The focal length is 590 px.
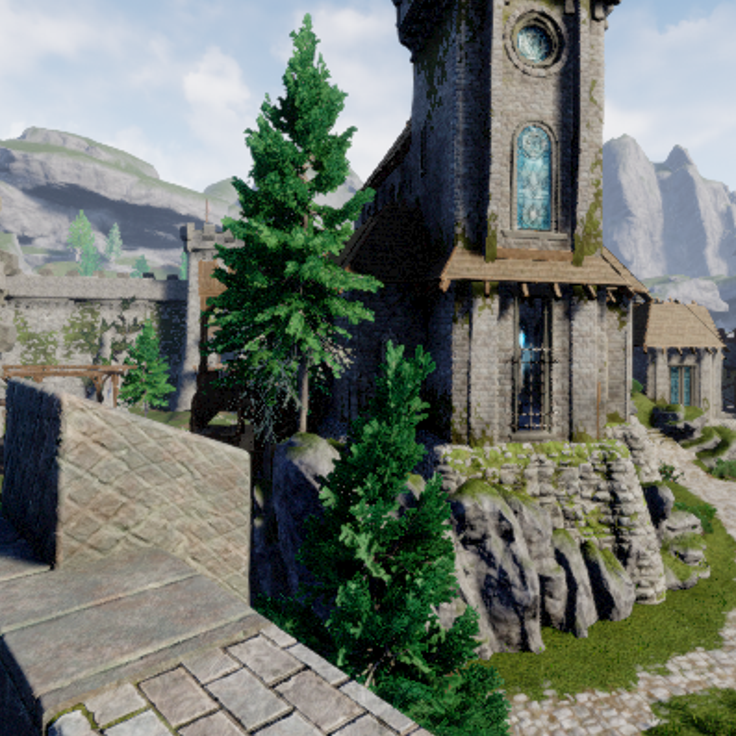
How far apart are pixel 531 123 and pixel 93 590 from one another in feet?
67.1

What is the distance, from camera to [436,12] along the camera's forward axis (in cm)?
2074

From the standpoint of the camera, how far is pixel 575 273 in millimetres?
20277

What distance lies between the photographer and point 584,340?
20629 millimetres

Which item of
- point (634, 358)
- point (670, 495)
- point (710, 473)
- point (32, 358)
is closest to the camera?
point (670, 495)

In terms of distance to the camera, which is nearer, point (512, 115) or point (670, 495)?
point (512, 115)

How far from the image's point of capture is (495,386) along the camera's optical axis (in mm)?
20173

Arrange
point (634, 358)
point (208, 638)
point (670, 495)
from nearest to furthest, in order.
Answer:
point (208, 638)
point (670, 495)
point (634, 358)

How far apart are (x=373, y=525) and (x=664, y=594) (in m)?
16.8

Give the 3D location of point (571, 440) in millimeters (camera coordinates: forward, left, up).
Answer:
(20872, -7288, -2448)

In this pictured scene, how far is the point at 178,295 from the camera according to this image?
77035 millimetres

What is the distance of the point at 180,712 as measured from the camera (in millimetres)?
2453

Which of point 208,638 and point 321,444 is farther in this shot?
point 321,444

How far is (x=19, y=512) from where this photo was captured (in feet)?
14.0

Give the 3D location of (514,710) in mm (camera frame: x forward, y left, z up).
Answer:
(15667, -3748, -8416)

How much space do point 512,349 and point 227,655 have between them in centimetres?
1833

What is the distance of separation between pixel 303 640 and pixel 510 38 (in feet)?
64.4

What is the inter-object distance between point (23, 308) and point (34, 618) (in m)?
82.0

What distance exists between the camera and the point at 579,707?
1552cm

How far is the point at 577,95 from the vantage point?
19.6 metres

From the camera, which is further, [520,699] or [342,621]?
[520,699]

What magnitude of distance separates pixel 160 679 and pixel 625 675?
57.1ft

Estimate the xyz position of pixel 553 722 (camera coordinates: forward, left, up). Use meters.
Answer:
(15.17, -4.58, -8.45)
